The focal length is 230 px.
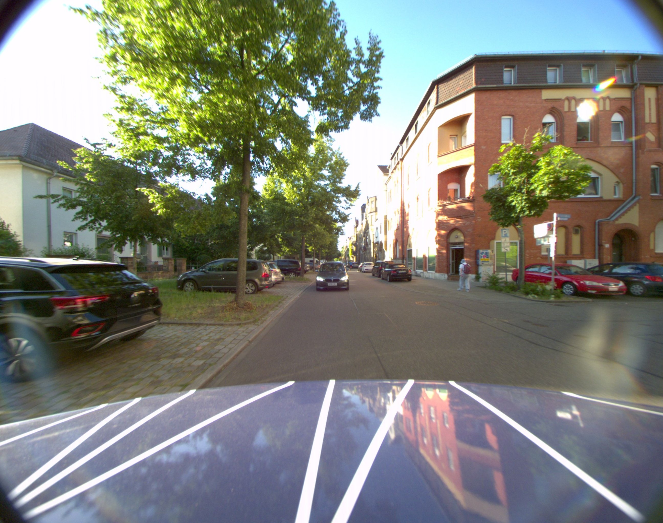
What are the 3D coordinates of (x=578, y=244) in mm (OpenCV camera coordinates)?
(16719, -1351, 15839)

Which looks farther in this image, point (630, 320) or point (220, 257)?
point (220, 257)

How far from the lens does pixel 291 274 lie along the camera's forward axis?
21.1m

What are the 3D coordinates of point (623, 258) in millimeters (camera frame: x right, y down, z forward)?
(20039, -399, 16062)

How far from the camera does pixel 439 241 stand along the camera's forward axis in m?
17.5

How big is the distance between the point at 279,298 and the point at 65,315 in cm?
733

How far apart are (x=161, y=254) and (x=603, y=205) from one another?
34.8 meters

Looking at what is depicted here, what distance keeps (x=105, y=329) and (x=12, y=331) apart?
31.6 inches

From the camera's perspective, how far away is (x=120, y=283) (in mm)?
3960

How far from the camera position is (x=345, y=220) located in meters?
17.4

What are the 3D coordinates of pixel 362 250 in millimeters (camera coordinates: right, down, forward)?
(8487, -3936, 66001)

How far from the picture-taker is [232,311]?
6440mm

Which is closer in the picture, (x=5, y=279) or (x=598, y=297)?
(x=5, y=279)

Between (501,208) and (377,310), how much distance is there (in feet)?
31.4

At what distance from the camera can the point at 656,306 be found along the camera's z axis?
909 cm

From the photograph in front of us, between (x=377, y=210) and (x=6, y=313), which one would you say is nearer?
(x=6, y=313)

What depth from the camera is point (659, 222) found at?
1530 centimetres

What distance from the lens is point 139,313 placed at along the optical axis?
385 cm

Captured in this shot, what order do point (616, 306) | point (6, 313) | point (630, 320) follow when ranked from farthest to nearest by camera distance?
point (616, 306), point (630, 320), point (6, 313)

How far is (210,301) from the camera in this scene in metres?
8.66

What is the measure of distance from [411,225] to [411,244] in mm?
2029

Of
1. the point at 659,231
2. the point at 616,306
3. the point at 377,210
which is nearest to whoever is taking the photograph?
the point at 616,306

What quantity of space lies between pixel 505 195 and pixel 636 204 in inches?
459
